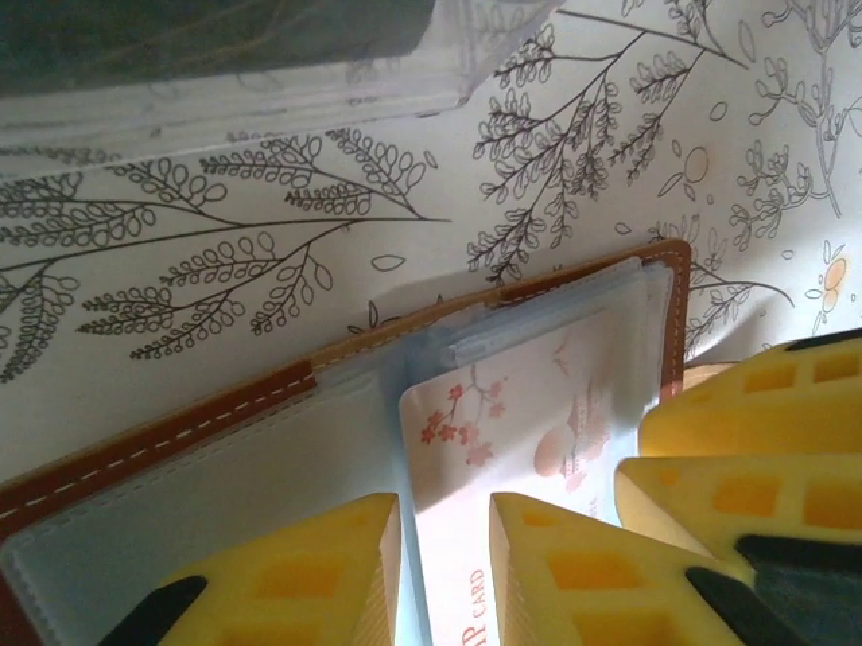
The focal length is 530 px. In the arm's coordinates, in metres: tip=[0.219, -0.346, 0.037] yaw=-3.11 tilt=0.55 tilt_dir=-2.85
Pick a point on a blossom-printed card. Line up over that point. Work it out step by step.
Blossom-printed card: pixel (519, 420)
Spot straight below the gripper: (429, 498)
Offset right in the picture ≈ 0.022 m
Offset up in the picture ≈ 0.009 m
Picture right, in the arm's axes = (cos(yaw), sin(yaw)) = (cos(-3.11), sin(-3.11)) = (-1.000, -0.032)
Picture up, in the arm's axes = (-sin(yaw), cos(yaw)) = (0.032, -1.000)
Move = offset right * picture right + offset up * picture up = 0.022 * (-1.000, -0.032) + 0.009 * (0.032, -1.000) = (-0.022, -0.010) m
Goal = tip + move = (0.219, -0.346) + (-0.022, -0.010) = (0.197, -0.356) m
Length of the move = sqrt((-0.022)^2 + (-0.010)^2) = 0.024 m
Lined up to begin with (within 0.02 m)? 0.024 >= 0.02, so no
